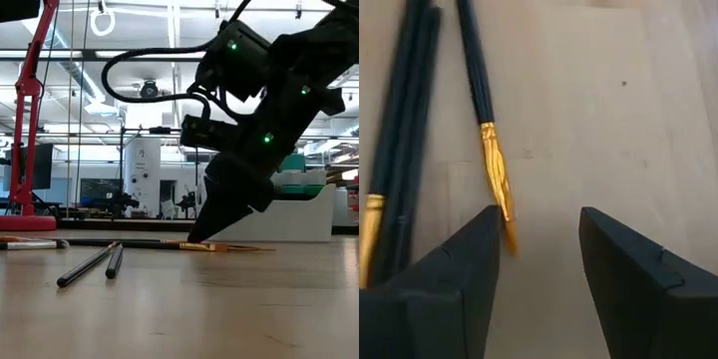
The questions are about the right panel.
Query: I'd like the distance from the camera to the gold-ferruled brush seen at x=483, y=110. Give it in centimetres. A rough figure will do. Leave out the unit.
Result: 12
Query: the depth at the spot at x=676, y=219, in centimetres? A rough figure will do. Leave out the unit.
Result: 13
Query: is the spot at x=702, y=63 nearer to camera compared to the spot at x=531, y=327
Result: no
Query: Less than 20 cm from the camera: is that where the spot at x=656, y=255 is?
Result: yes
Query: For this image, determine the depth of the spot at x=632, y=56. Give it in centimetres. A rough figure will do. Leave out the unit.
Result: 14
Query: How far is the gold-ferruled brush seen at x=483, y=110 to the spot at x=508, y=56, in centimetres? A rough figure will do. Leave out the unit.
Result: 3
